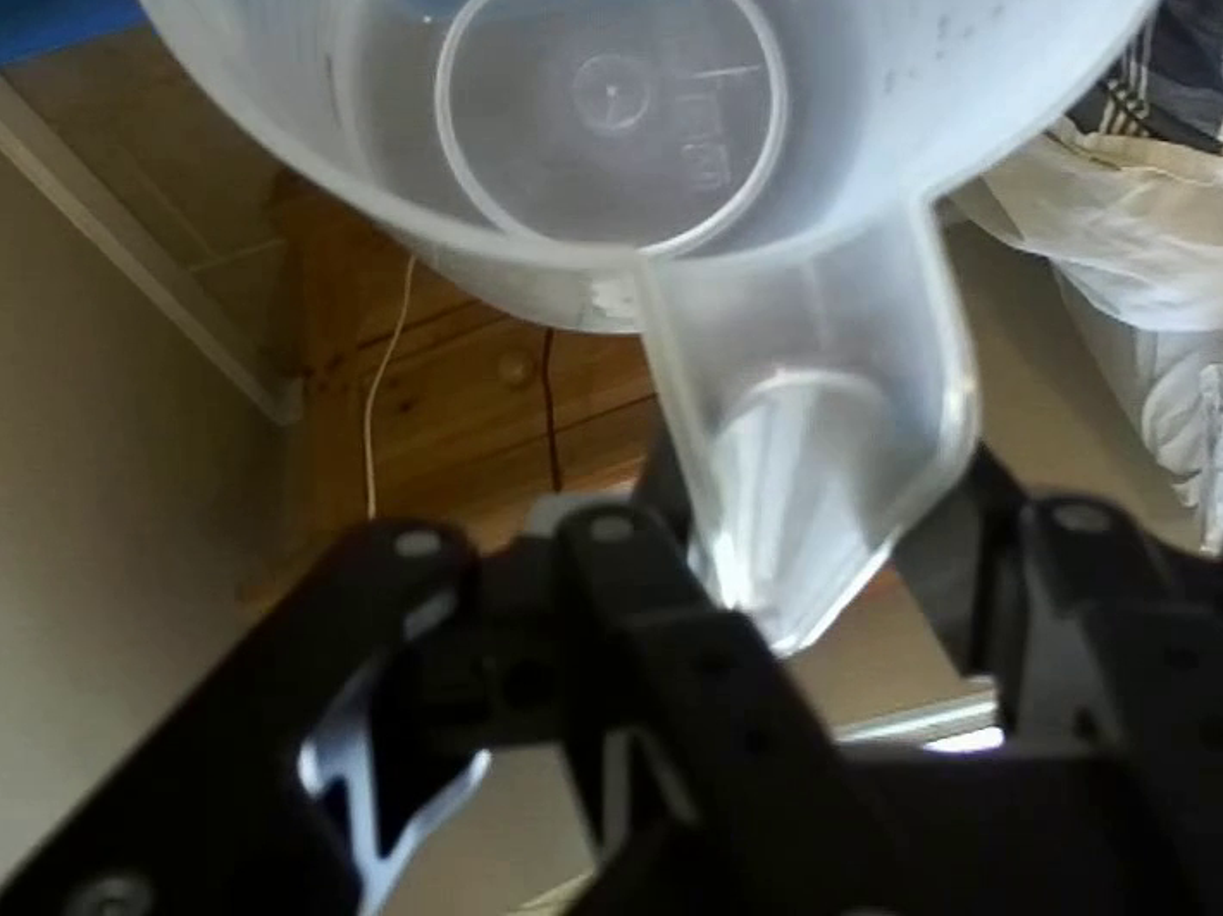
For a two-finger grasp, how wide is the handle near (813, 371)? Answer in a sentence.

I'd put it at 0.035 m.

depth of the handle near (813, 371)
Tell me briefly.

About 0.148 m from the camera.

